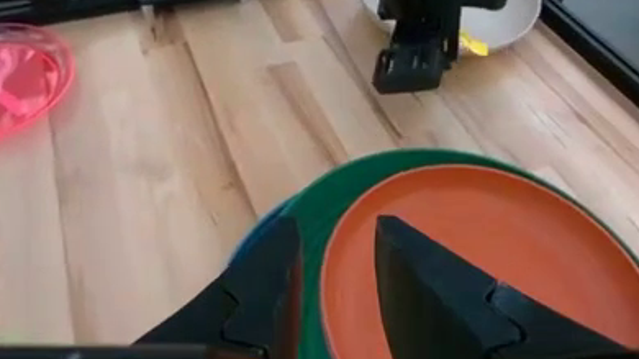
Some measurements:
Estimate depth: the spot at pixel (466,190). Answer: Roughly 366 mm.
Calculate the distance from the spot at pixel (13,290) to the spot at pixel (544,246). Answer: Roughly 352 mm.
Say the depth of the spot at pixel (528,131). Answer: Roughly 484 mm.
